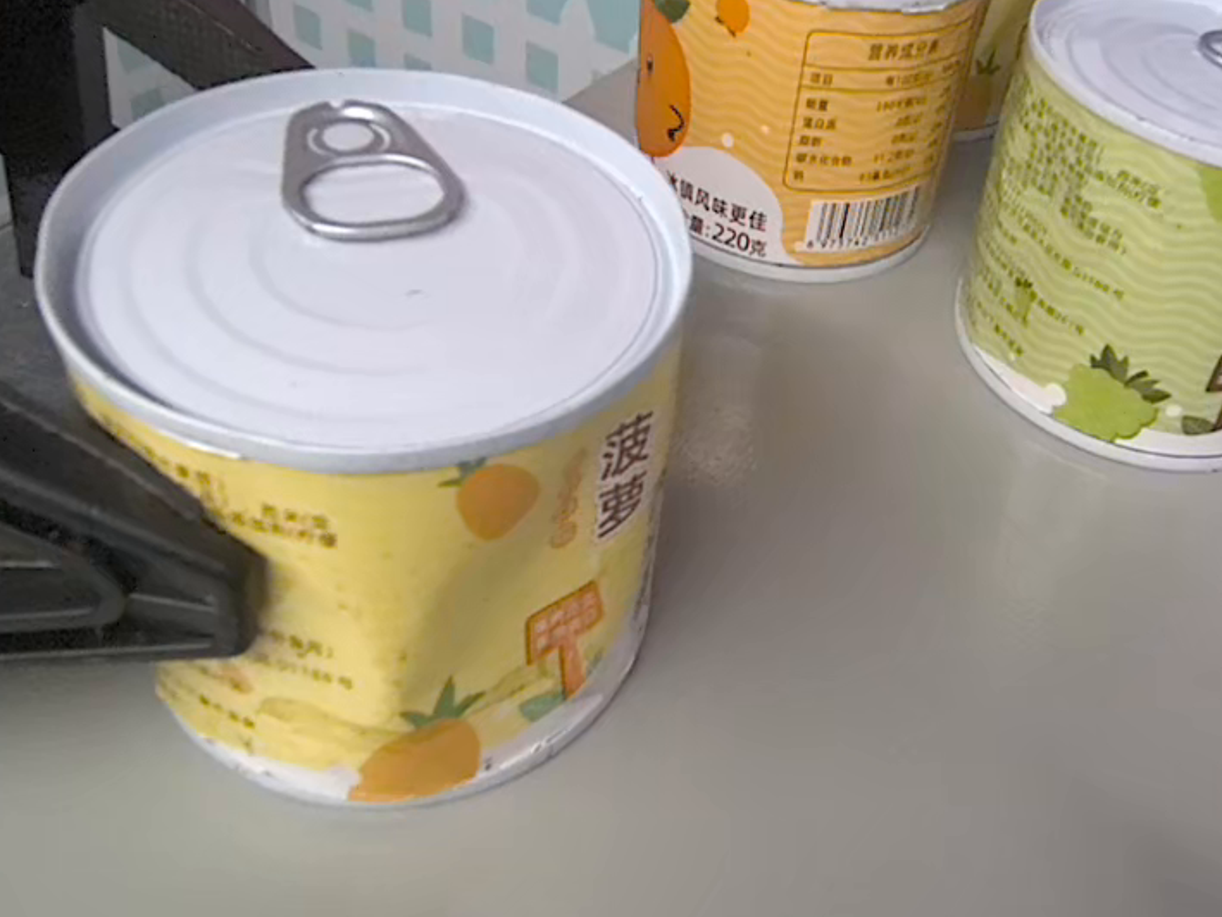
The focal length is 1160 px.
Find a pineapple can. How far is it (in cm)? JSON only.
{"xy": [359, 281], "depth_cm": 13.7}
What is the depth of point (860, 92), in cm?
22.7
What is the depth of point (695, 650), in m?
0.181
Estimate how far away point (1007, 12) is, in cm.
28.8
